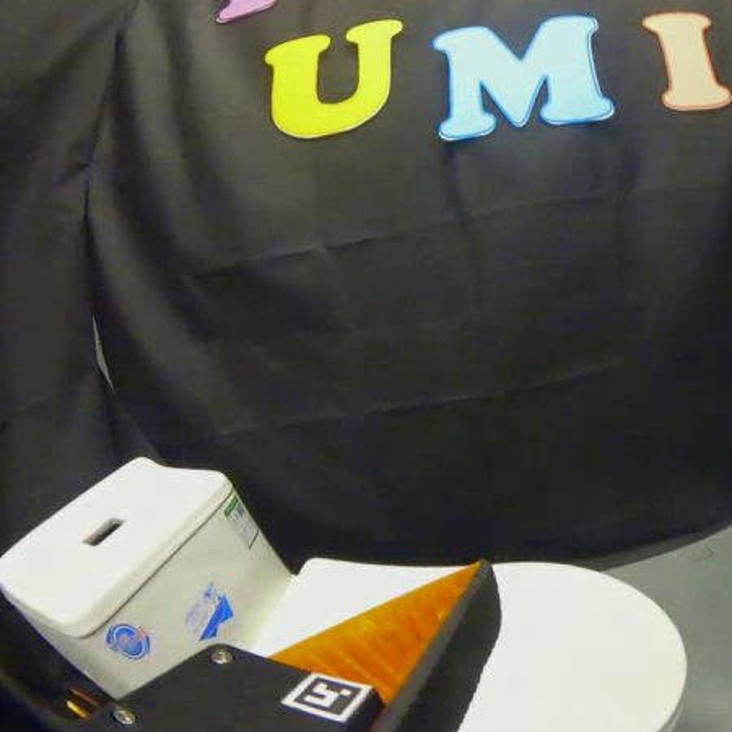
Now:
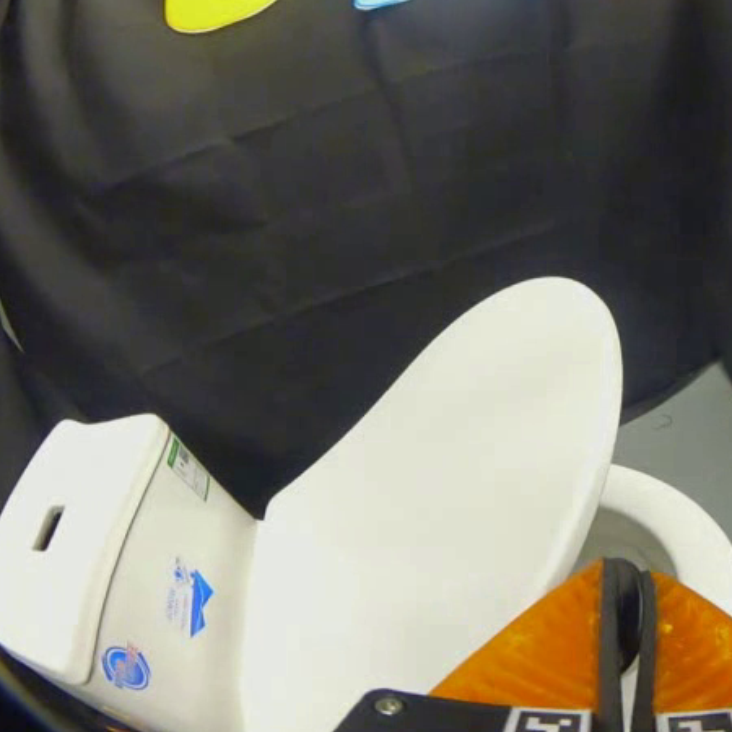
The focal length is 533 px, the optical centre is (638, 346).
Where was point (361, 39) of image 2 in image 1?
[445, 169]
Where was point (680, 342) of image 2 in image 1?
[729, 483]
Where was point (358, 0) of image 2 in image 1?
[443, 130]
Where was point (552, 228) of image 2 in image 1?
[610, 368]
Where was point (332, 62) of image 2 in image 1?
[418, 188]
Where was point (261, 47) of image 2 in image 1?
[356, 162]
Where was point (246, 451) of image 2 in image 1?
[299, 519]
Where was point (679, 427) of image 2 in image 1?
[715, 561]
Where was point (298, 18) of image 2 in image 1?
[390, 139]
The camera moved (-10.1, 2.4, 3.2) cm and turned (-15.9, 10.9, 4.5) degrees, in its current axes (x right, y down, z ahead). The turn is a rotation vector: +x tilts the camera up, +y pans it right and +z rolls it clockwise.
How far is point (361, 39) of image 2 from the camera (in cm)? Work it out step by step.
Same point in image 1: (445, 169)
Lens distortion: too large to triangulate
Depth by eye ≈ 70.6 cm
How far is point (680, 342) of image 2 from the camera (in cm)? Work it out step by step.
Same point in image 1: (729, 483)
Lens distortion: too large to triangulate
Depth by eye ≈ 133.4 cm
